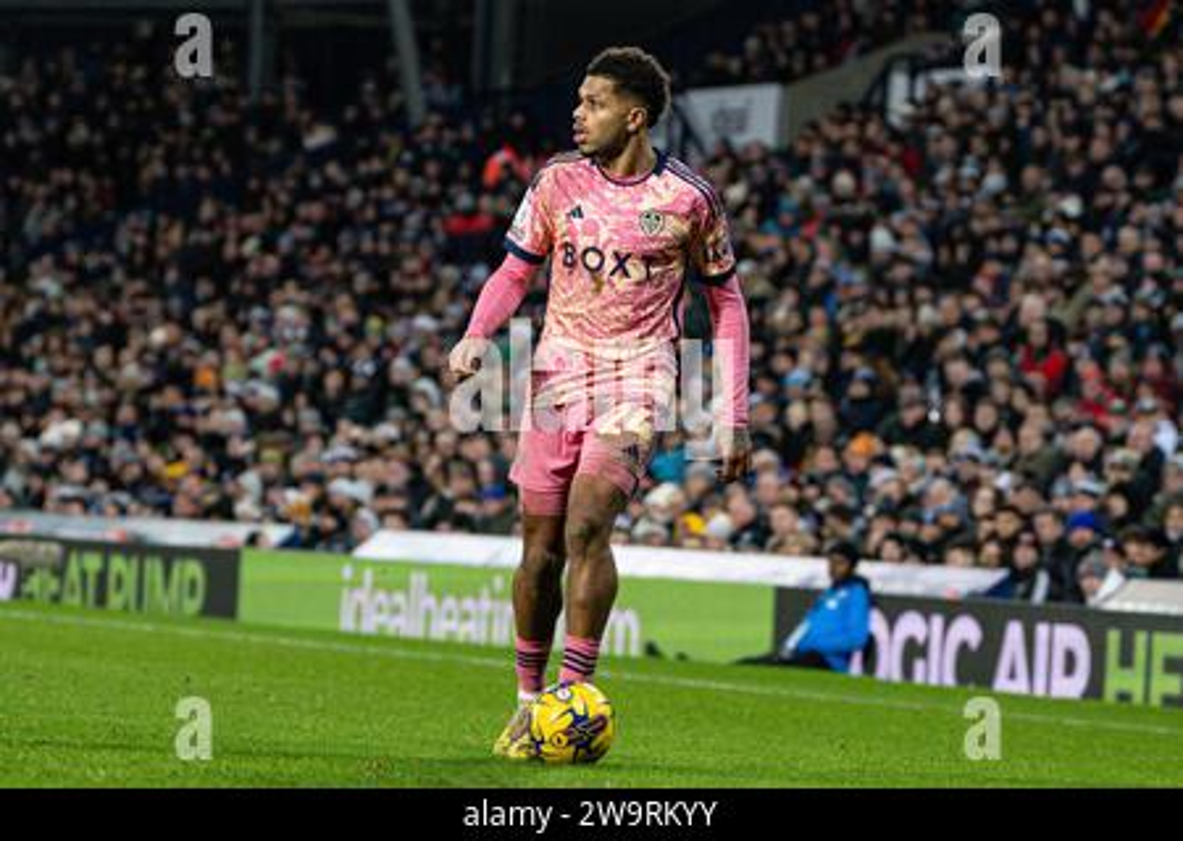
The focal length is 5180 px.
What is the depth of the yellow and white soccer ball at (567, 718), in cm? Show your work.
Opposite edges: (530, 723), (615, 723)
Actual span ≈ 28.1 cm
Apparent span = 615 − 530 = 85 px
Depth = focal length × actual span / apparent span = 5180 × 28.1 / 85 = 1712.4 cm
